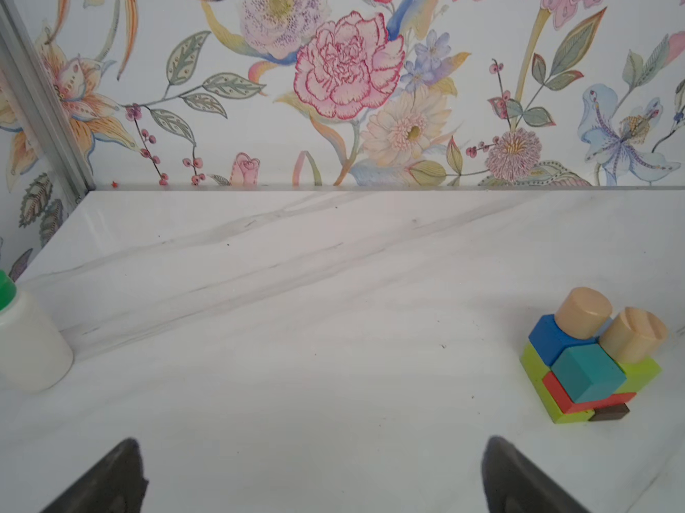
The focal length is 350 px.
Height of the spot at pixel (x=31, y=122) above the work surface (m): 0.100
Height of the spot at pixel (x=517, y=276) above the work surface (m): 0.000
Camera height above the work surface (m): 0.297
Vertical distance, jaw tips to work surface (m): 0.196
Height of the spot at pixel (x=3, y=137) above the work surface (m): 0.100
